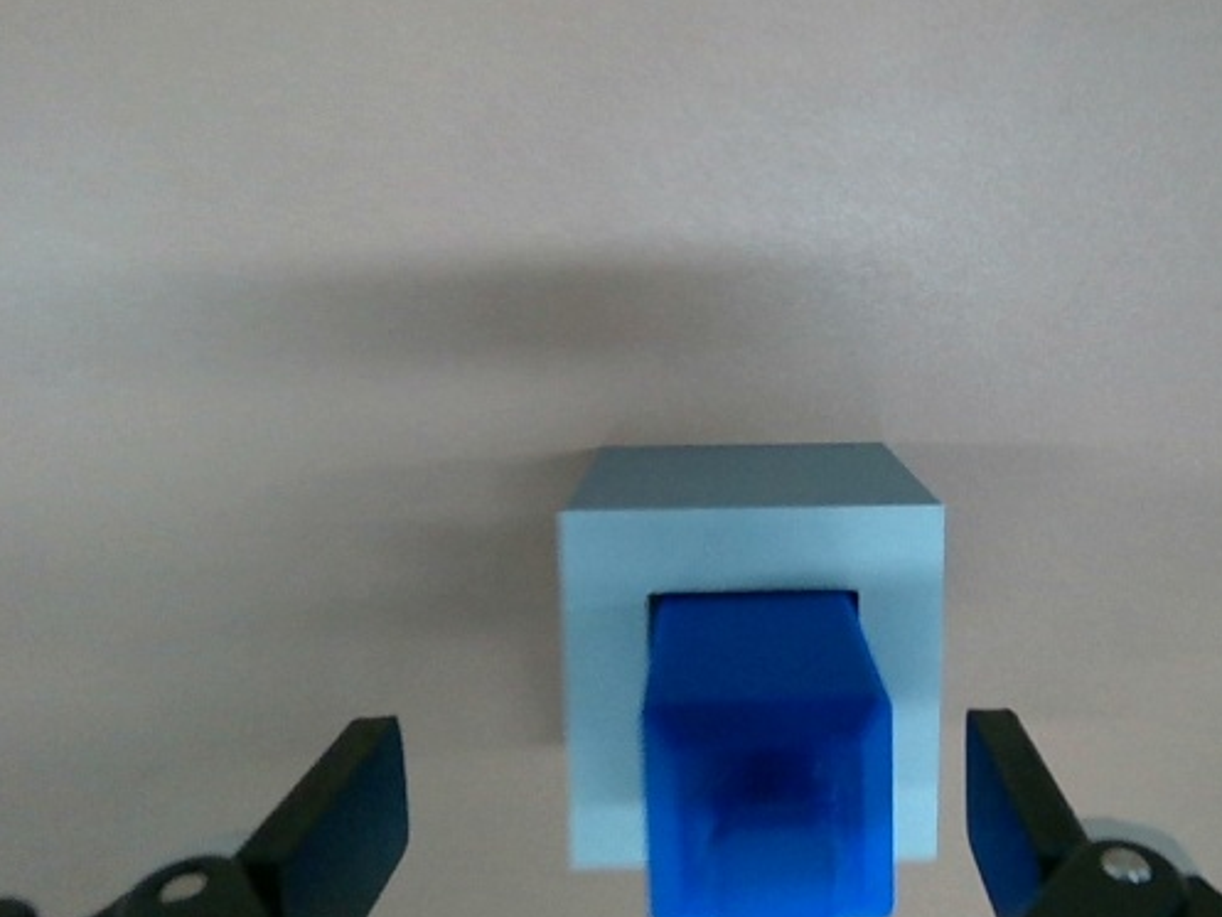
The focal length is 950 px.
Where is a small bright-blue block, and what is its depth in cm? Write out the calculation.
Position in the image: (768, 709)
Edge pixels: (646, 768), (891, 763)
Apparent size = √((891 - 646)² + (768 - 763)²) = 245 px
True size ≈ 4.5 cm
Depth = focal length · true size / apparent size = 950 · 4.5 / 245 = 17.4 cm
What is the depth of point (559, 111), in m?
0.287
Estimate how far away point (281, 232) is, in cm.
28.8
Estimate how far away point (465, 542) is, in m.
0.300
